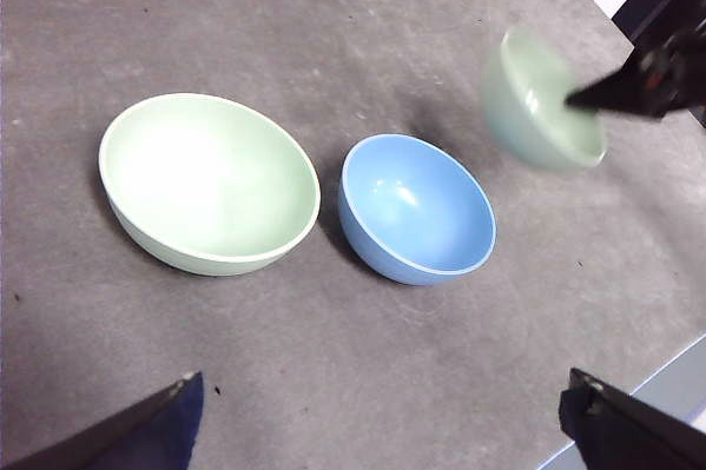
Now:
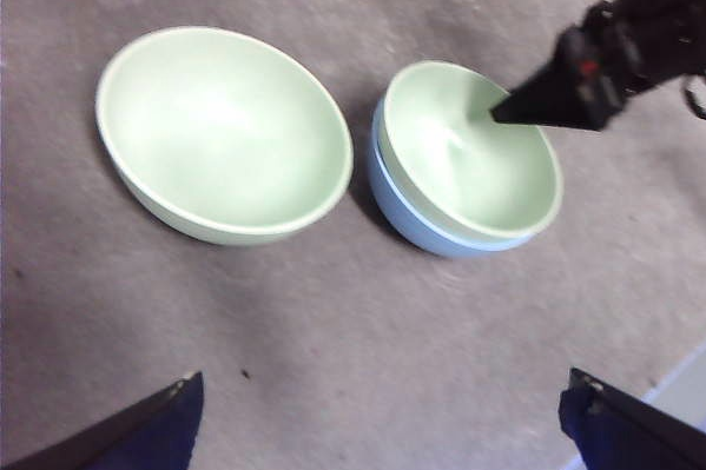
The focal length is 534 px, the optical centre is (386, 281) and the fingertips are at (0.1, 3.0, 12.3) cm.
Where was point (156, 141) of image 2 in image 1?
[147, 187]
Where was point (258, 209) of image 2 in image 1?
[237, 242]
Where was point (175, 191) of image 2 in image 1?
[162, 227]
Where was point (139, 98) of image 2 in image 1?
[135, 150]
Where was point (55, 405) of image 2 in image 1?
[43, 413]
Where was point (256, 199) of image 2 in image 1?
[235, 237]
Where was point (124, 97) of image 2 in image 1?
[121, 148]
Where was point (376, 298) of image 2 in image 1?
[341, 327]
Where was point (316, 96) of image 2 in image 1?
[291, 150]
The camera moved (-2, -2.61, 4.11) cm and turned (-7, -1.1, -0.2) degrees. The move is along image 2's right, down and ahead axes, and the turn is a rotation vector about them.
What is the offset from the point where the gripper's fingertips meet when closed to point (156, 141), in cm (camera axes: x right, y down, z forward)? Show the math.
Same point in image 1: (147, 187)
Lens distortion: small
Corrected for the turn = (147, 187) rotated by (7, 1.1, 0.2) degrees = (153, 118)
Parallax in y = 118 - 141 = -23 px
Pixels from centre = 118 - 281 = -163 px
Depth = (focal length · move down - pixels from centre · move ahead) / parallax = (534 · (-2.61) - (-163) · 4.11) / (-23) = (-1393.74 - (-669.93)) / (-23) = -723.81 / (-23) = 31.5 cm
Right of the camera = (x - centre x) · depth / focal length = (156 - 386) · 31.5 / 534 = -13.6 cm
Down from the camera = (y - centre y) · depth / focal length = (141 - 281) · 31.5 / 534 = -8.3 cm
From the fingertips = (right, down, depth) - fingertips = (-13.6, -8.3, 31.5) - (0.1, 3.0, 12.3) = (-13.7, -11.3, 19.2) cm
Between the fingers? no
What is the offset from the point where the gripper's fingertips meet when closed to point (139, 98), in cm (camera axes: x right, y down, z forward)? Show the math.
Same point in image 1: (135, 150)
Lens distortion: small
Corrected for the turn = (135, 150) rotated by (7, 1.1, 0.2) degrees = (139, 79)
Parallax in y = 79 - 98 = -19 px
Pixels from centre = 79 - 281 = -202 px
Depth = (focal length · move down - pixels from centre · move ahead) / parallax = (534 · (-2.61) - (-202) · 4.11) / (-19) = (-1393.74 - (-830.22)) / (-19) = -563.52 / (-19) = 29.7 cm
Right of the camera ≈ -13.6 cm
Down from the camera ≈ -10.1 cm
From the fingertips = (right, down, depth) - fingertips = (-13.6, -10.1, 29.7) - (0.1, 3.0, 12.3) = (-13.7, -13.1, 17.4) cm
Between the fingers? no
